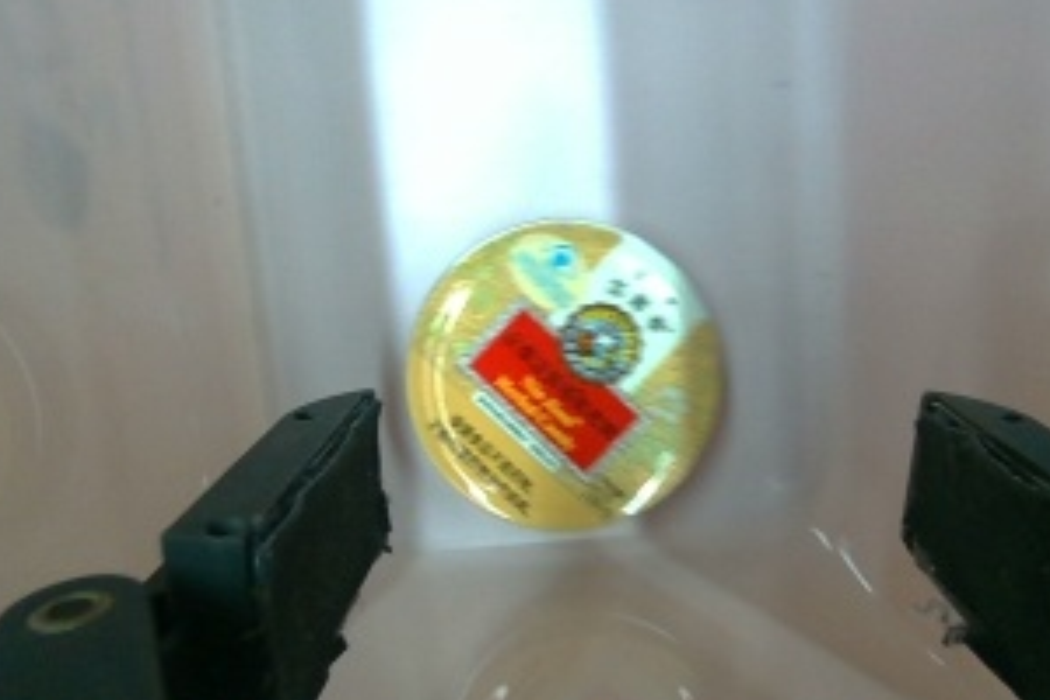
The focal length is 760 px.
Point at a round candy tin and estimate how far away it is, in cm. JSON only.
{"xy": [565, 362], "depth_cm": 16.6}
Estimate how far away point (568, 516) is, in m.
0.172
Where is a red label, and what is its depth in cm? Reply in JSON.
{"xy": [575, 411], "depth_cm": 16.8}
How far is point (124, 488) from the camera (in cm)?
19.4
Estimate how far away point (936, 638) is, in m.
0.211
